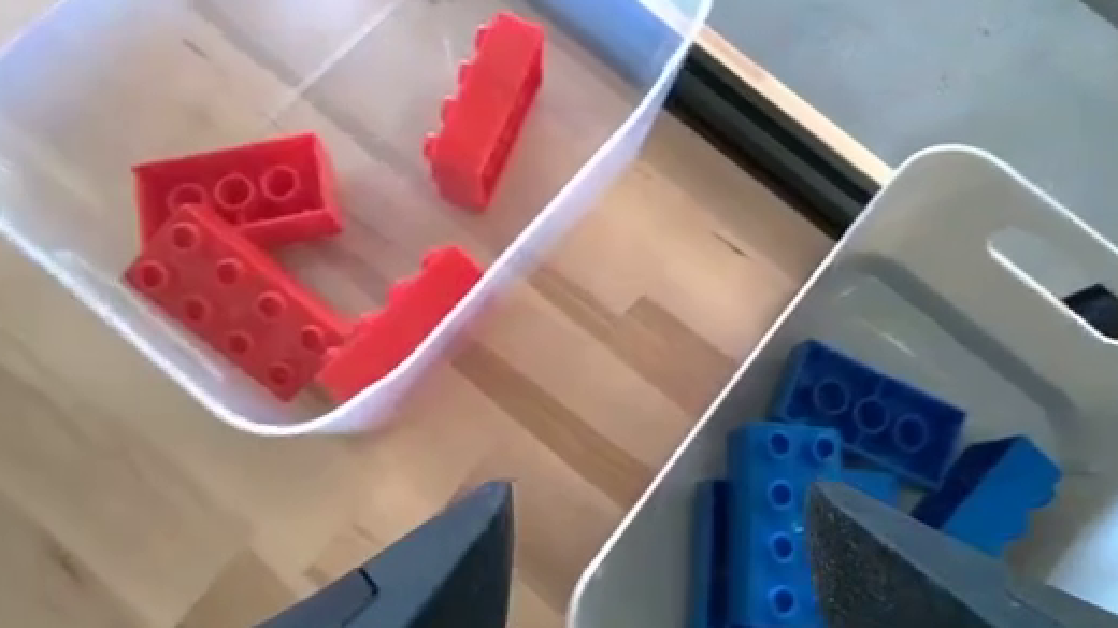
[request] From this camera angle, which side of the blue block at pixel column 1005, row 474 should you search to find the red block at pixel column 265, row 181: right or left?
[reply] left
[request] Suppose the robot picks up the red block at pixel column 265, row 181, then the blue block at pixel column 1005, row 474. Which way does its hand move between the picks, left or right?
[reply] right
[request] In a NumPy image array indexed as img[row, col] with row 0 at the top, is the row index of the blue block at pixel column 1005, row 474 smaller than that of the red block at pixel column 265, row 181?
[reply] no
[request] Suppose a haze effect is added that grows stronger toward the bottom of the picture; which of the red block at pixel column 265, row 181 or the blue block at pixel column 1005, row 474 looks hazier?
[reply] the blue block
